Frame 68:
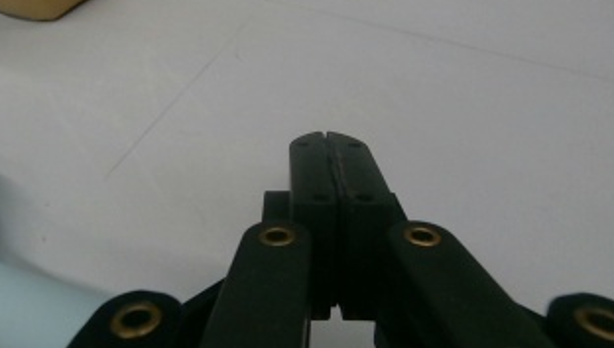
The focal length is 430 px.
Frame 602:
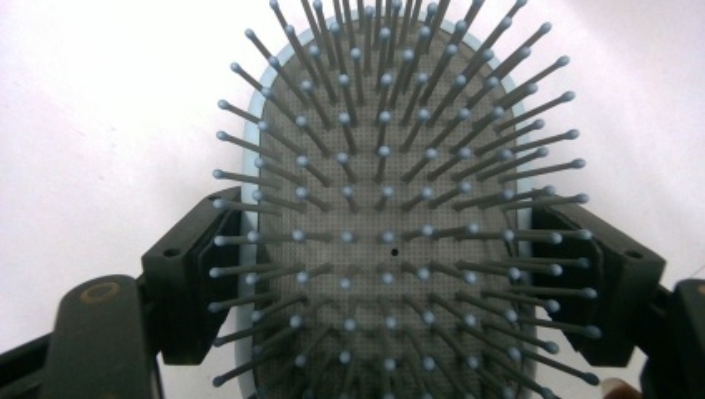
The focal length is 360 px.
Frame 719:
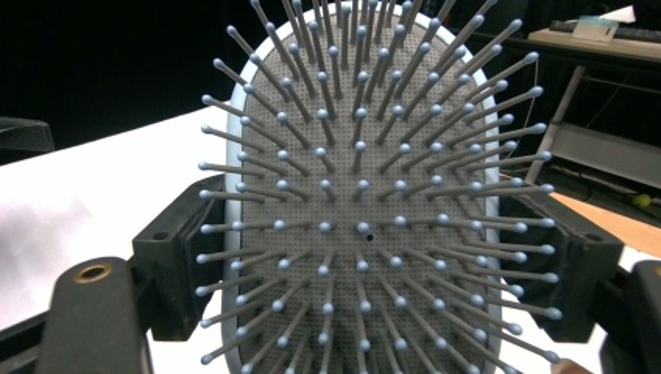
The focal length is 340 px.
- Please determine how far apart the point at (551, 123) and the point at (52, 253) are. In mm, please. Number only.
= 1629
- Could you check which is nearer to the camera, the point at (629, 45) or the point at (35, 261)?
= point at (35, 261)
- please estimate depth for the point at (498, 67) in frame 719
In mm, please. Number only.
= 1445
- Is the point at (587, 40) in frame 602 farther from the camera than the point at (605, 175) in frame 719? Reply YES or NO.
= NO.
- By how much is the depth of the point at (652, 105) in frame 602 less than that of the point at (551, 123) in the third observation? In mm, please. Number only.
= 1221
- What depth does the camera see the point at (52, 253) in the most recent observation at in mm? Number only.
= 278
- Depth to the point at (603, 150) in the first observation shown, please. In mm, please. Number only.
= 171
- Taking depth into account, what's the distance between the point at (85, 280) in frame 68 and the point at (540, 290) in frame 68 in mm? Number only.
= 138
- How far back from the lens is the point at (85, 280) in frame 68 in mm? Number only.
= 126
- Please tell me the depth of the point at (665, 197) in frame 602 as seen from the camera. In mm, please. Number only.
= 155
